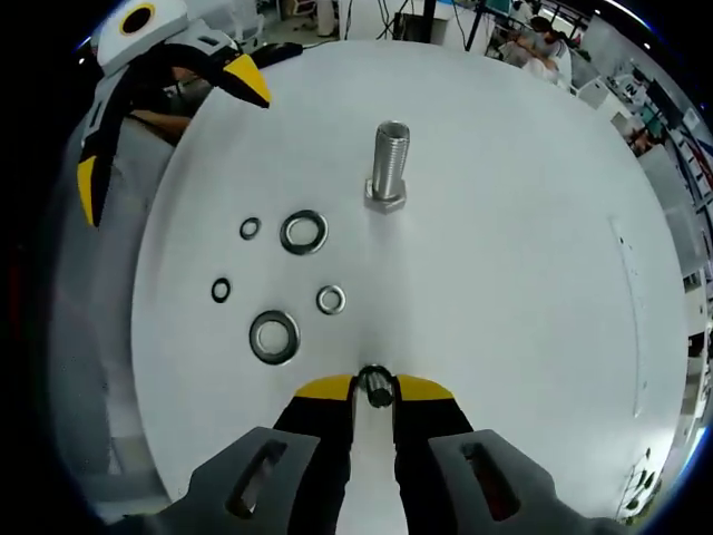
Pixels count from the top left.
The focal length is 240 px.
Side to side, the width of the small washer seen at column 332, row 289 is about 0.02m.
